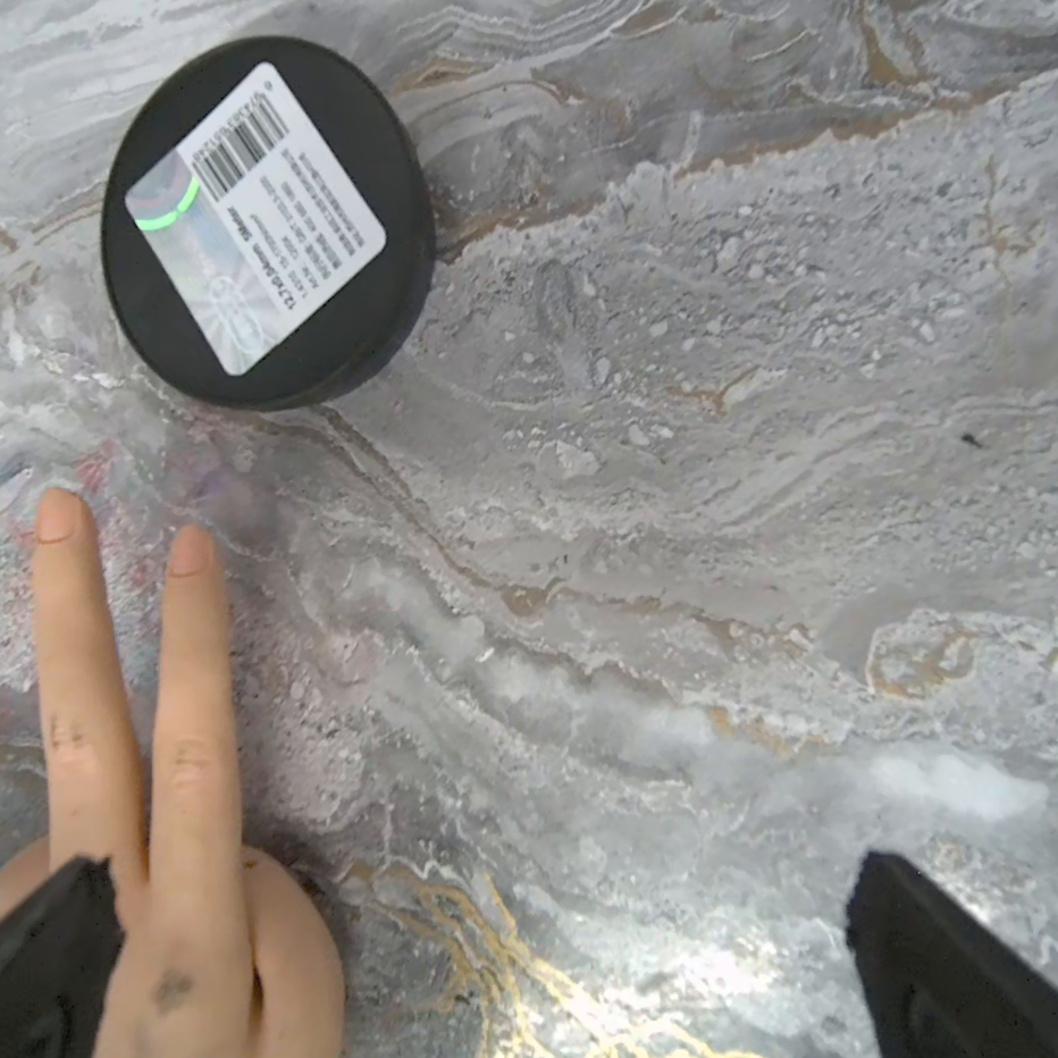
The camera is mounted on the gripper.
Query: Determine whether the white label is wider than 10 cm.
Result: no
